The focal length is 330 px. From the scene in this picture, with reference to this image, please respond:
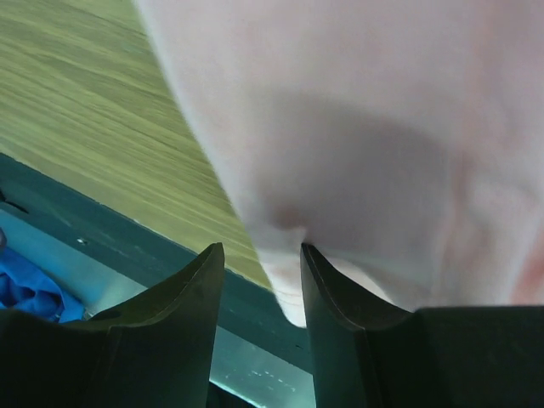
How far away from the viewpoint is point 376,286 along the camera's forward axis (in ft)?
0.500

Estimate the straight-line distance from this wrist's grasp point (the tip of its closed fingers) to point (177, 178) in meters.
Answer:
0.052

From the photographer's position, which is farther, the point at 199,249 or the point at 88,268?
the point at 88,268

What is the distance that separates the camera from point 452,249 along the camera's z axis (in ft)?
0.389

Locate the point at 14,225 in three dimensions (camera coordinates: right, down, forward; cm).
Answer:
(-30.3, 2.3, 38.4)

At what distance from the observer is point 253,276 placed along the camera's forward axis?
203mm

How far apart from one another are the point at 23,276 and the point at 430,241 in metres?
0.605

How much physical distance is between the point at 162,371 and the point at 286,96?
0.080 metres

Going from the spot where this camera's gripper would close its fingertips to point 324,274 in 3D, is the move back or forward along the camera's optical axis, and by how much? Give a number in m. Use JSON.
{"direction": "back", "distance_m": 0.046}

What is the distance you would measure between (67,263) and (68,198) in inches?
8.14

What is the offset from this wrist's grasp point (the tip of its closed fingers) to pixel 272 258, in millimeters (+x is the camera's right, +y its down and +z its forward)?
(5, 7, 17)

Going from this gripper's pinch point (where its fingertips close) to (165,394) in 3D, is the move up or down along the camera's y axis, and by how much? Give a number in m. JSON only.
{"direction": "down", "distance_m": 0.023}

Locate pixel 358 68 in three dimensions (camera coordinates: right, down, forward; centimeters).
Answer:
(2.1, -3.5, 8.5)

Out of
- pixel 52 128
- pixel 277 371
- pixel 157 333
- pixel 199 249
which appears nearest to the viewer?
pixel 157 333

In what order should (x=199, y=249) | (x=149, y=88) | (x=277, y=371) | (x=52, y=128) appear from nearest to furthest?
(x=149, y=88) → (x=52, y=128) → (x=199, y=249) → (x=277, y=371)

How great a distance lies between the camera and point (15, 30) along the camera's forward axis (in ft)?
0.417

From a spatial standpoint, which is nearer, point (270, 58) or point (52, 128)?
point (270, 58)

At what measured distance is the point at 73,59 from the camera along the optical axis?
0.411 ft

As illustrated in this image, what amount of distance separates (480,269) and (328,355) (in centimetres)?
7.4

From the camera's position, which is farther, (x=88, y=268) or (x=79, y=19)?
(x=88, y=268)

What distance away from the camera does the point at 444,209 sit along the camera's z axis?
10.8 cm

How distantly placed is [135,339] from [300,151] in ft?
0.258

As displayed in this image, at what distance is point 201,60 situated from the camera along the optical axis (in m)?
0.105

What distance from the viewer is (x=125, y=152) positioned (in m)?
0.160

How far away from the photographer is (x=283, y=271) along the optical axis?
168 mm

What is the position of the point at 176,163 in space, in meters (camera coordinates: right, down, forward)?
(-0.044, -0.019, 0.148)
